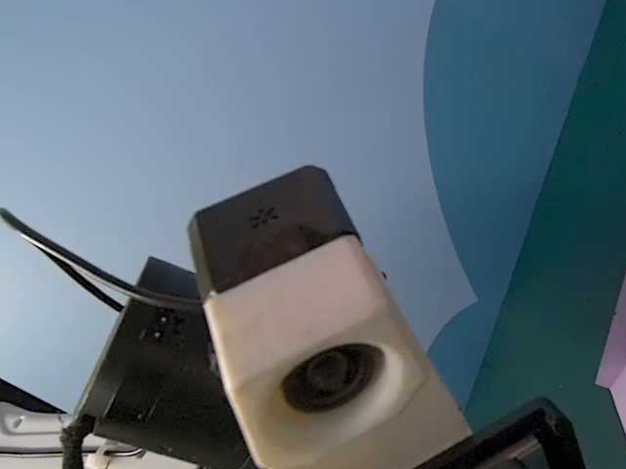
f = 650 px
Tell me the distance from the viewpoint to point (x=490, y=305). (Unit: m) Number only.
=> 0.797
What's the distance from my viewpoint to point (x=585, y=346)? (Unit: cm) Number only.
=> 55.3
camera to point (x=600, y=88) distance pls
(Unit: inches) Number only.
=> 27.6
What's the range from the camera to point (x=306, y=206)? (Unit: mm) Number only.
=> 143
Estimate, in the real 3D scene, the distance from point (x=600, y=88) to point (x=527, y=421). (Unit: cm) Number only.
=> 63.4
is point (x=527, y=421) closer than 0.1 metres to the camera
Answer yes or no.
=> No.
